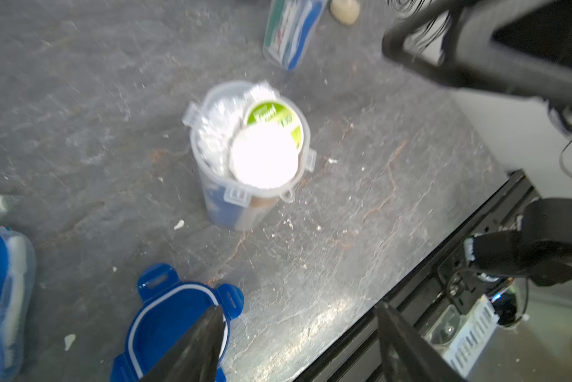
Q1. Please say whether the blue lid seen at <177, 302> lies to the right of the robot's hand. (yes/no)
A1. No

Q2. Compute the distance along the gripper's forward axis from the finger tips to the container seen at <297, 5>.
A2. 29.0 cm more.

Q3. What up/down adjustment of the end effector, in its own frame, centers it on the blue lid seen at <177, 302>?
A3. It's 9.9 cm down.

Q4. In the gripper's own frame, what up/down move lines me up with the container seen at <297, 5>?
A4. It's 15.7 cm up.

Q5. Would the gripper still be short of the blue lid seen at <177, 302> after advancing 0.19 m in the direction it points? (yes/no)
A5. No

